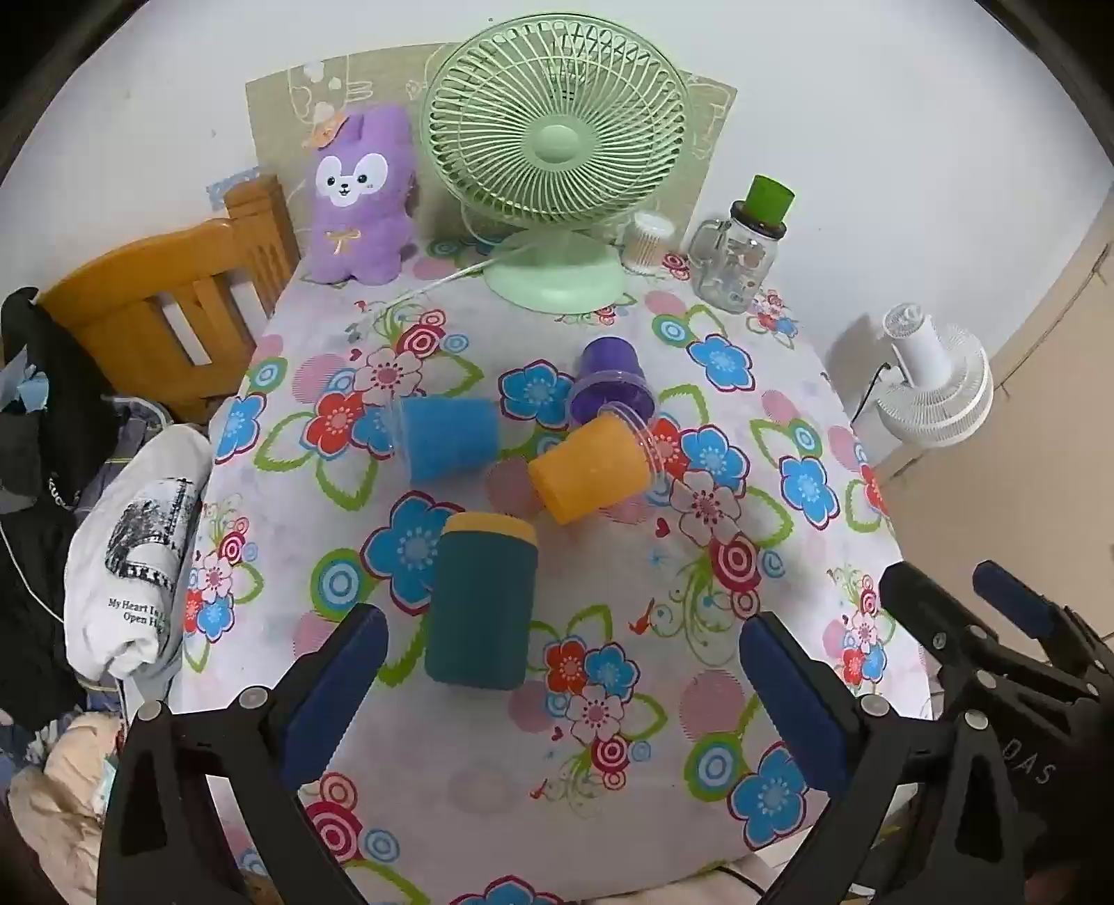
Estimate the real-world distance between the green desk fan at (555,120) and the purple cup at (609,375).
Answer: Straight line: 20.8 centimeters.
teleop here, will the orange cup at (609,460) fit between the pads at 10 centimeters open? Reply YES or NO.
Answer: YES
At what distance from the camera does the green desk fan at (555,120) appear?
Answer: It's about 22.7 centimeters away.
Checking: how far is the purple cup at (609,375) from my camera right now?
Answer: I'd estimate 32.2 centimeters.
